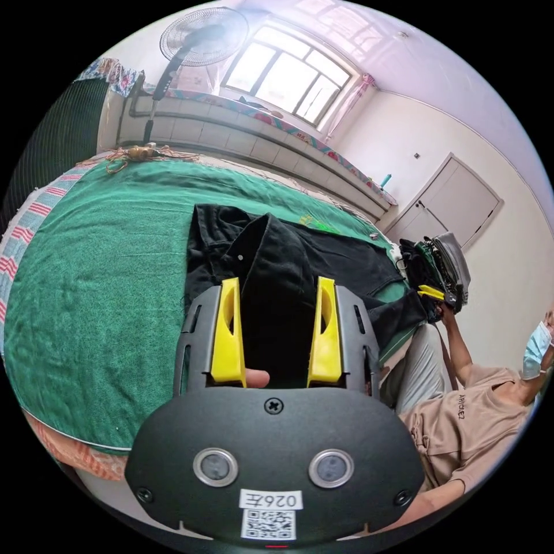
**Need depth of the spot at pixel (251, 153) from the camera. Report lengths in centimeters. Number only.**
109.4

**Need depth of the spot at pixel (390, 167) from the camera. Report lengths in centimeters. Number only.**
201.6

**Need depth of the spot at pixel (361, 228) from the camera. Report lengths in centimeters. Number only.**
86.8

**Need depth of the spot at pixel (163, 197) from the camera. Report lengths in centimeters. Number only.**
30.9

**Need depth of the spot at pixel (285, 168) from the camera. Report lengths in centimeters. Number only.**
130.9

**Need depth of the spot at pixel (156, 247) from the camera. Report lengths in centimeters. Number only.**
22.9

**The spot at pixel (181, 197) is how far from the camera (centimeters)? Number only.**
33.8

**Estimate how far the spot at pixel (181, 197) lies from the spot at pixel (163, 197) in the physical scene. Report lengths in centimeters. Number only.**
4.8

